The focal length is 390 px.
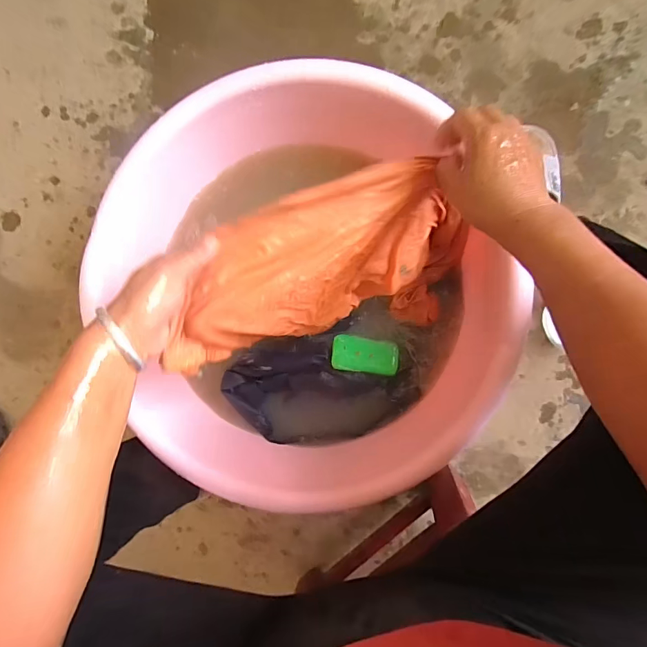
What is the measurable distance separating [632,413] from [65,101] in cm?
100.8

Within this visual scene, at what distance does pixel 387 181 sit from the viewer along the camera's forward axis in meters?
0.37

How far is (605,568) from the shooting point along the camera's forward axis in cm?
31.3

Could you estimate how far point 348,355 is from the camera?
58.7cm

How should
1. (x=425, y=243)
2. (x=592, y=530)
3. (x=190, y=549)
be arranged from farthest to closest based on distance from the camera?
1. (x=190, y=549)
2. (x=425, y=243)
3. (x=592, y=530)

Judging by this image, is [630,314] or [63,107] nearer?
[630,314]

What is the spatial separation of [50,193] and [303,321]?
0.67 metres

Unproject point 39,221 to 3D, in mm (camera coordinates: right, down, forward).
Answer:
(-568, -205, 776)

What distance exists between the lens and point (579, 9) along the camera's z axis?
2.048ft

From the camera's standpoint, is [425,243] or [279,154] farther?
[279,154]

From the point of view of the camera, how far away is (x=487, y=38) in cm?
64.4

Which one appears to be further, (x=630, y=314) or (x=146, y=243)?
(x=146, y=243)

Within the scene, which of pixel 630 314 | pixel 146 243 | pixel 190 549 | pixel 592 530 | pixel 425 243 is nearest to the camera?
pixel 630 314

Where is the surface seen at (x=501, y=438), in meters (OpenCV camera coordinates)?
(0.304, 0.196, 0.663)

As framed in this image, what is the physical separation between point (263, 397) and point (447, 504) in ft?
1.01

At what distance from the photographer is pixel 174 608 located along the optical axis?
37.3cm

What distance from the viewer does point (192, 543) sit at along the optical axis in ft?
2.42

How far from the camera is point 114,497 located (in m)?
0.48

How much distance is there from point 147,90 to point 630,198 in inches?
34.22

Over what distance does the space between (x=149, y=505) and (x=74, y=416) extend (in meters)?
0.30

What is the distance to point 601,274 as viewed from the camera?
26.4 centimetres

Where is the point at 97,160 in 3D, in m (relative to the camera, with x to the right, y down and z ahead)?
(-0.443, -0.320, 0.761)

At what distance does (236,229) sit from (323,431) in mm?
362
